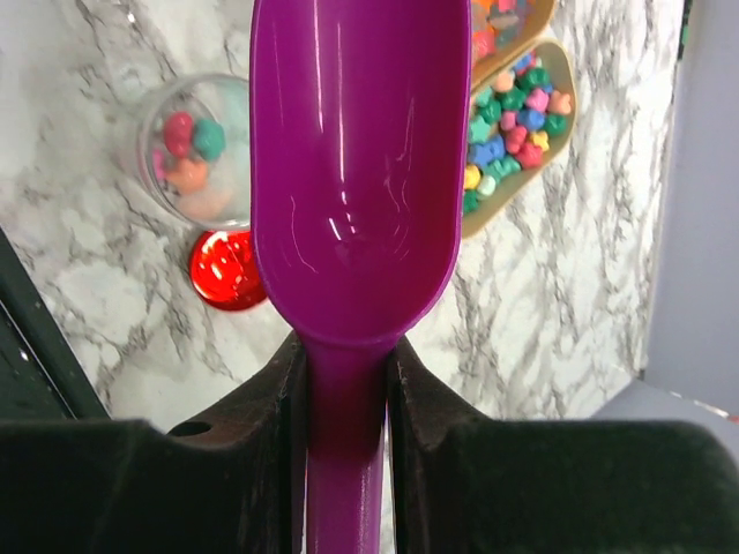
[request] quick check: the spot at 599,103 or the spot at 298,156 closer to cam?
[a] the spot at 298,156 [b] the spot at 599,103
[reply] [a] the spot at 298,156
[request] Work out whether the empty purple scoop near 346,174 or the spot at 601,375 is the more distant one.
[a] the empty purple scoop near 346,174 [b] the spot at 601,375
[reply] [b] the spot at 601,375
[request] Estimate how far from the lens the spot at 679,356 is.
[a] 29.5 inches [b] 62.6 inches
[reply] [a] 29.5 inches
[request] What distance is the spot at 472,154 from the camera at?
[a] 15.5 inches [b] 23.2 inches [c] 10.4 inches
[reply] [a] 15.5 inches
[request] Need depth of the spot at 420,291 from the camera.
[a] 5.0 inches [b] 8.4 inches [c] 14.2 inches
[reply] [a] 5.0 inches
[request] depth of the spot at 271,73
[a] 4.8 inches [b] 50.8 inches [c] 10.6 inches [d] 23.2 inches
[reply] [a] 4.8 inches
